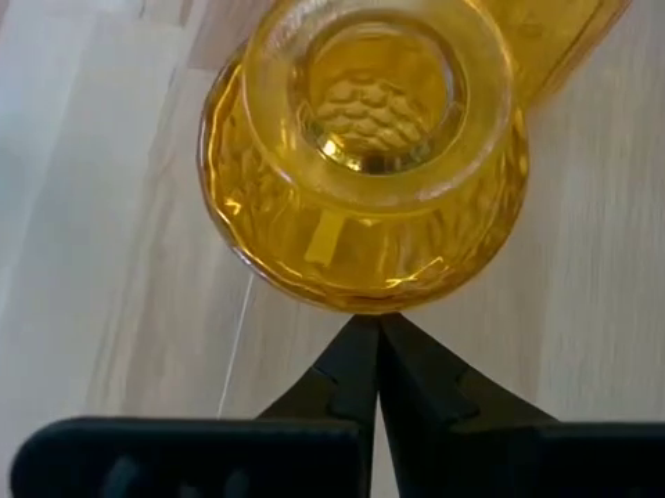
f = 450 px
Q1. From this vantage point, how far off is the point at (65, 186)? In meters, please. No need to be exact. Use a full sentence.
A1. The point at (65, 186) has a depth from the camera of 0.22 metres.

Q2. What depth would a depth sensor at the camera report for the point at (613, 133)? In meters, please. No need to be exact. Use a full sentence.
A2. From the lens, the point at (613, 133) is about 0.18 metres away.

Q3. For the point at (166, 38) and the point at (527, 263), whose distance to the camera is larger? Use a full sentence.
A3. Checking the point at (166, 38) against the point at (527, 263), the farther from the camera turns out to be the point at (166, 38).

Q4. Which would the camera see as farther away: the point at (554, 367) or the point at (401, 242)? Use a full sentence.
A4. Ranking the point at (554, 367) and the point at (401, 242) by depth, the farther comes out as the point at (554, 367).

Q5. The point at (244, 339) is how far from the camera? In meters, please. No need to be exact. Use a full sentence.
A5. The point at (244, 339) appears at a camera distance of 0.16 metres.

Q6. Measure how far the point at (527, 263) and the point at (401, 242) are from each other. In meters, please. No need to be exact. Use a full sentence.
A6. The vector from the point at (527, 263) to the point at (401, 242) has a length of 0.10 metres.

